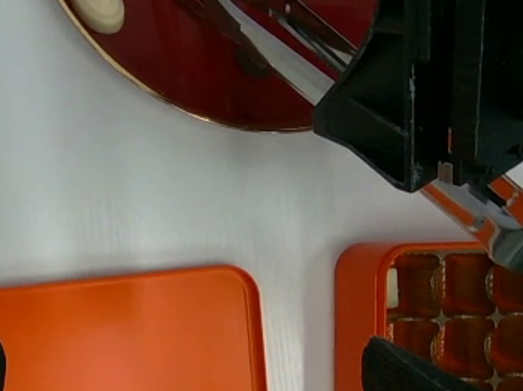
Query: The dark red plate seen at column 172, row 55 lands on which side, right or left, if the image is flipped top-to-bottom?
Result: left
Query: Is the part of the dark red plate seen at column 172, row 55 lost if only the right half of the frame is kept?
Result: yes
